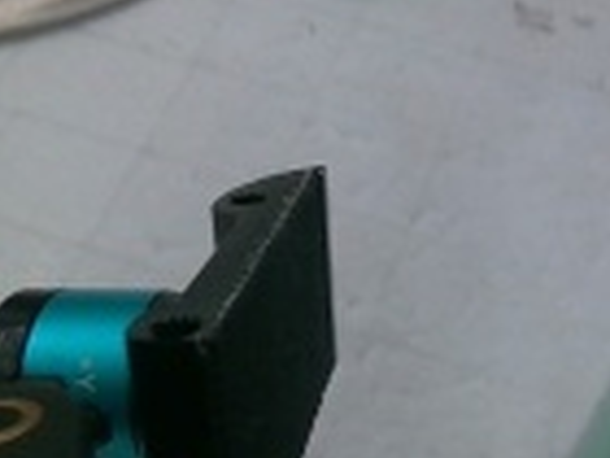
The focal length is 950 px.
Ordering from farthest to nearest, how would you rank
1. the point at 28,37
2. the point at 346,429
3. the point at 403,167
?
the point at 28,37 → the point at 403,167 → the point at 346,429

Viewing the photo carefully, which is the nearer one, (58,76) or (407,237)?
(407,237)

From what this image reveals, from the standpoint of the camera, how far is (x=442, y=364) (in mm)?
144

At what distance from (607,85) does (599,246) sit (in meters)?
0.034

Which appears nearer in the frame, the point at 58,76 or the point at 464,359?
the point at 464,359

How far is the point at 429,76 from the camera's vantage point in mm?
171

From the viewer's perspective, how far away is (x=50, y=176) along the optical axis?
168 millimetres

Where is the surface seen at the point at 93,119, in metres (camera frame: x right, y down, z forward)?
(-0.035, -0.019, 0.173)

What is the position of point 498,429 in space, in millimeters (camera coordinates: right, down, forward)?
(29, 30, 138)

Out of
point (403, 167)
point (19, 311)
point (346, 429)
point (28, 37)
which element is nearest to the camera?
point (19, 311)

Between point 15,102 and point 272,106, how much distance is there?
0.044 meters

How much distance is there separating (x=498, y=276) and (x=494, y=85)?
1.53 inches

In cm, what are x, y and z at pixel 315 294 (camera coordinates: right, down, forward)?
(0.2, 0.7, 10.2)

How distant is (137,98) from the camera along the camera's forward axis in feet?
0.573

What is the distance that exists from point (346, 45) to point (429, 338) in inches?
2.35

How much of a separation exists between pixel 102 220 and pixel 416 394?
5.9 centimetres

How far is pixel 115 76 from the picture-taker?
0.581ft

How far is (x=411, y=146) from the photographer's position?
16.4 cm

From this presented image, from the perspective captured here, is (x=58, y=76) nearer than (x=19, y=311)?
No

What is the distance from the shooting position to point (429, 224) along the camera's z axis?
0.513ft

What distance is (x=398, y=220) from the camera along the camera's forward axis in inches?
6.19

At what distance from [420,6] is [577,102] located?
36 millimetres

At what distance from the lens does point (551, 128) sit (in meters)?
0.163
